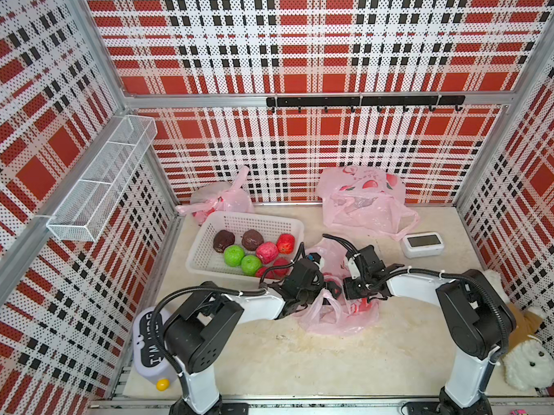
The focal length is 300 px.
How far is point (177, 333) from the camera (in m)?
0.49
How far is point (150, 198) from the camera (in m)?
1.10
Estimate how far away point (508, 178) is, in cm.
97.7
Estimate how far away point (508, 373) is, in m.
0.79
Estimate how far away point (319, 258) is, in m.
0.88
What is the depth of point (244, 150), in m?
1.09
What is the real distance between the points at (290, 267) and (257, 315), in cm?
17.2
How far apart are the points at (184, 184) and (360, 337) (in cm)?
87.5
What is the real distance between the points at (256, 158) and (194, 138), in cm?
22.2
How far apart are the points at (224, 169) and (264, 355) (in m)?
0.70
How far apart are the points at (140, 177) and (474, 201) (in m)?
1.25
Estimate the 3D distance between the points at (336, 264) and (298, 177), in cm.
41.1
